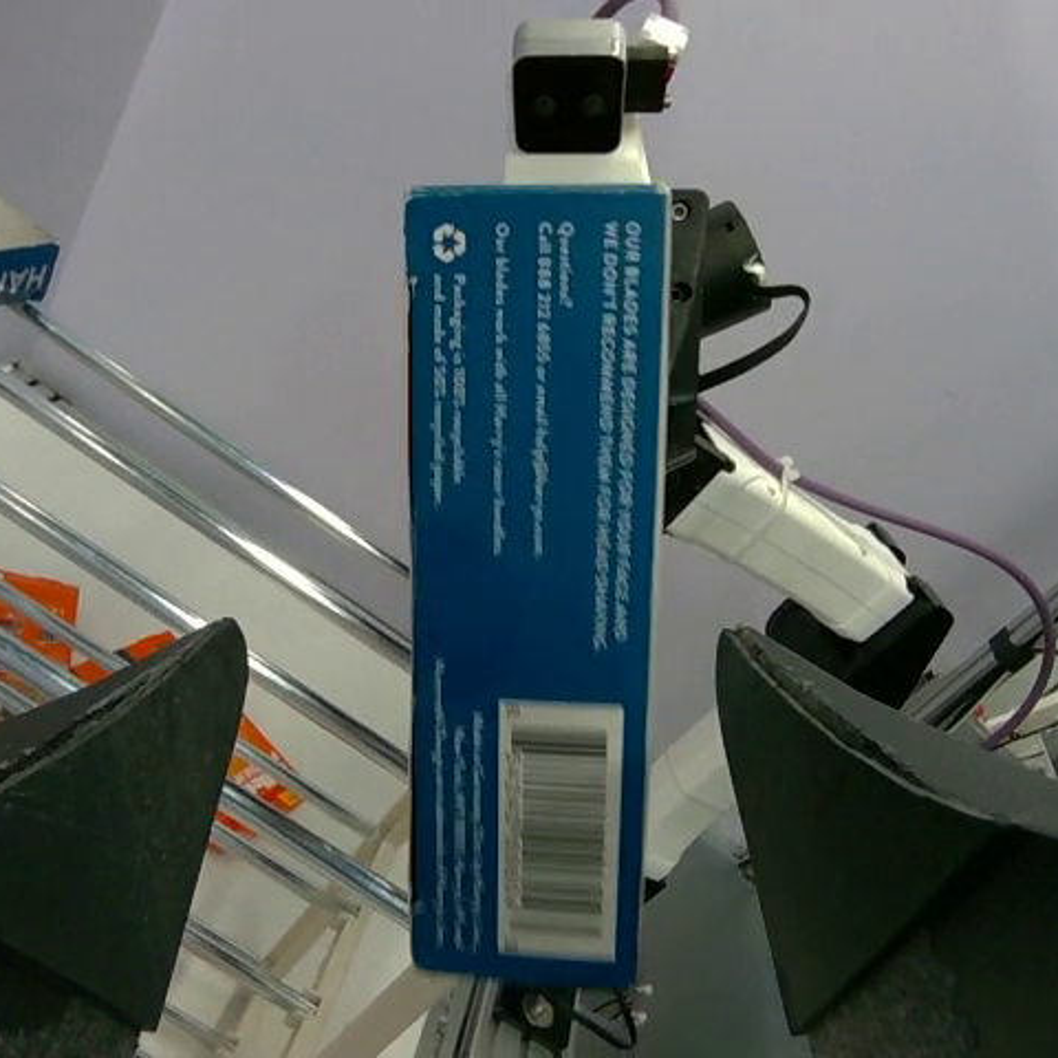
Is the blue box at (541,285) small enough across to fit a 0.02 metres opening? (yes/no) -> No
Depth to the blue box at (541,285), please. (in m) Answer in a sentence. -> The depth at the blue box at (541,285) is 0.110 metres.
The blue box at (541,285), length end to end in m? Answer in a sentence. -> Taking its longest dimension, the blue box at (541,285) measures about 0.111 metres.
